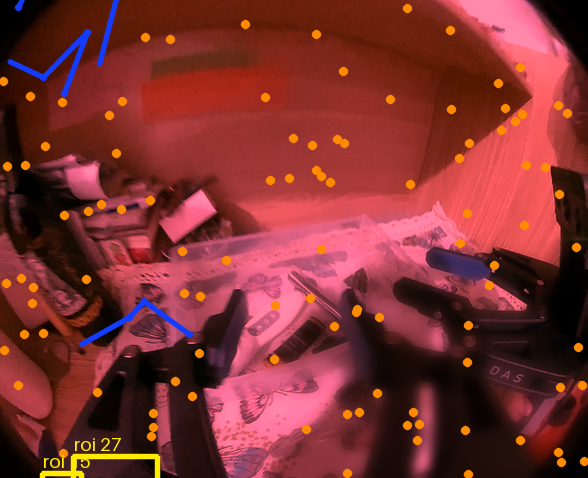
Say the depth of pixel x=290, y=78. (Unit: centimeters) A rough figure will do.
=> around 26 centimetres
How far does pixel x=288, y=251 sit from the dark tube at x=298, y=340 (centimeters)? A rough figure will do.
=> around 15 centimetres
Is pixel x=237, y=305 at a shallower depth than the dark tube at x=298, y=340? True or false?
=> true
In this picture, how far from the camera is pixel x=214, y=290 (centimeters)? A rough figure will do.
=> around 28 centimetres
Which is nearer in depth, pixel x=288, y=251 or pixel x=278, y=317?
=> pixel x=278, y=317
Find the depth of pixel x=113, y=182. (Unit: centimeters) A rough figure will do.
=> around 22 centimetres
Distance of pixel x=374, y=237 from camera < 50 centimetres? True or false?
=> true
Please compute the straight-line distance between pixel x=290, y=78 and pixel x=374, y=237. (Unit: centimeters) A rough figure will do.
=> around 25 centimetres
